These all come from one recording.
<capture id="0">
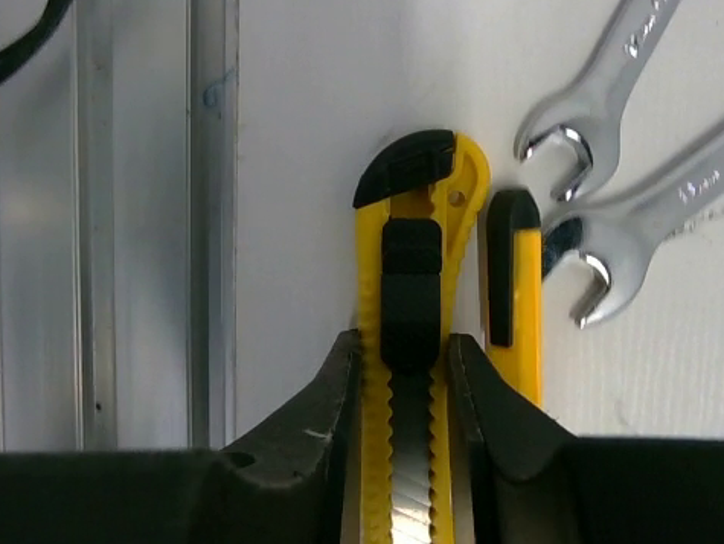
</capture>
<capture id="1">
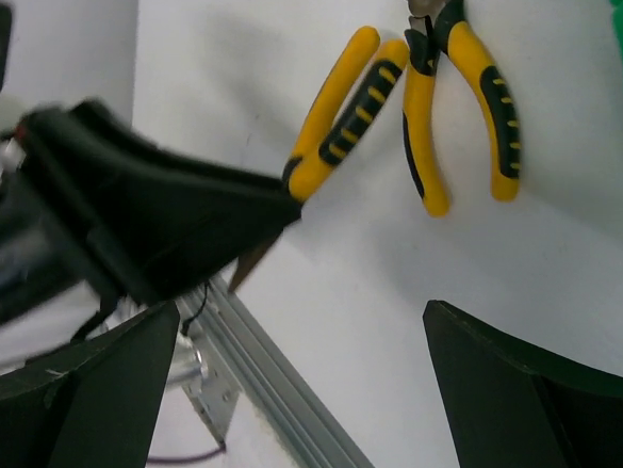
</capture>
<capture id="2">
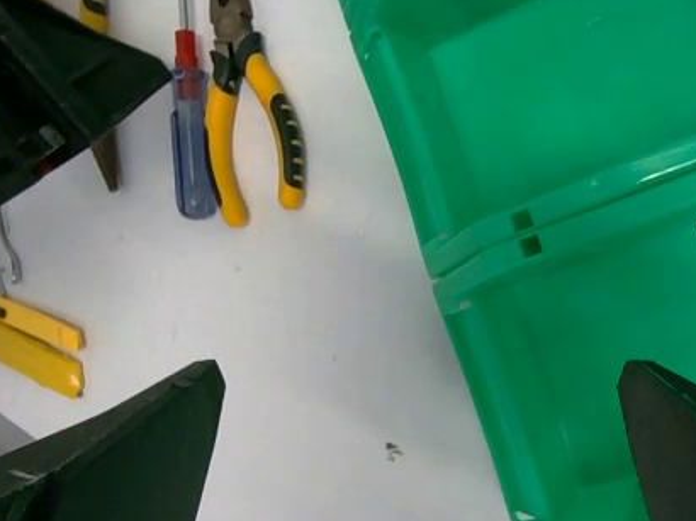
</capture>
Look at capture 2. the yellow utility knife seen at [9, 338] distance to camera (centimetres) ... 44.4
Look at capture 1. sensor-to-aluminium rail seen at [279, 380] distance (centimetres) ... 37.5
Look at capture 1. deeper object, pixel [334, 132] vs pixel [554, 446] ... pixel [334, 132]
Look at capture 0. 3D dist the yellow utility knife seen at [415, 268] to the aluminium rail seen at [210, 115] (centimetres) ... 6.2
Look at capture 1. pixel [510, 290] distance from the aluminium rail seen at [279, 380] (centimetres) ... 23.7
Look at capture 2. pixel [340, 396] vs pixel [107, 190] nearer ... pixel [340, 396]
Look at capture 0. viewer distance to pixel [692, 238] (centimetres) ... 14.7
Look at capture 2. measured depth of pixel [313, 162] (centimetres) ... 35.2
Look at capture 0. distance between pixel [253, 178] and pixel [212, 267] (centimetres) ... 2.4
